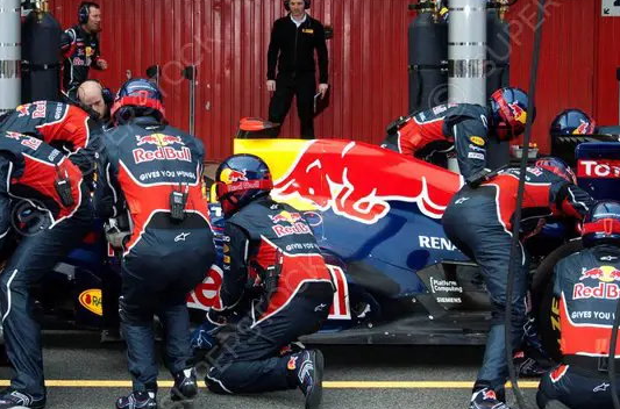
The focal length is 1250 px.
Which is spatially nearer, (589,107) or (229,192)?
(229,192)

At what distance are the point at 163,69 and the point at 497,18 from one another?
19.0 ft

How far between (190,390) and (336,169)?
1.58 m

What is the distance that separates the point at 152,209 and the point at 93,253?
0.88m

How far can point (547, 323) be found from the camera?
6.70m

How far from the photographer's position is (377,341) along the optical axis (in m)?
6.66

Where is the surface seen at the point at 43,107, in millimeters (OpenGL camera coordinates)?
(-1477, 538, -6842)

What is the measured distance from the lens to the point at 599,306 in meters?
5.75

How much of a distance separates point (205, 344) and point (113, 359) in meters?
0.79

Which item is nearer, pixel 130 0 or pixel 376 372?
pixel 376 372

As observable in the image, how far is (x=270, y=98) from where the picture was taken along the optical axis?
1532 cm

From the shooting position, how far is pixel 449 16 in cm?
1044

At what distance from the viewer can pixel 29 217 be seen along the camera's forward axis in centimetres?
629

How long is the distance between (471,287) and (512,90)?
1.35 m

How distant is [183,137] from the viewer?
6193 millimetres

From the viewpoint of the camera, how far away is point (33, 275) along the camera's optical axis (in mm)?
6225

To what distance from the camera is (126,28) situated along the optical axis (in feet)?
50.4

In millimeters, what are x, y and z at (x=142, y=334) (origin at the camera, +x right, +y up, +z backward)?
(-817, -633, -6089)

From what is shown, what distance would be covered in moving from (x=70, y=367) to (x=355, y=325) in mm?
1625

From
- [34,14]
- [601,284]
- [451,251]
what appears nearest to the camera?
[601,284]

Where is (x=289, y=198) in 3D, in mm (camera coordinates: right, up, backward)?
(-118, 36, -6998)

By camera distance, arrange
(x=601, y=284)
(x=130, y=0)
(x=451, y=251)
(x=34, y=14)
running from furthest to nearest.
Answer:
1. (x=130, y=0)
2. (x=34, y=14)
3. (x=451, y=251)
4. (x=601, y=284)

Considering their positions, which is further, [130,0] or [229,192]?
[130,0]
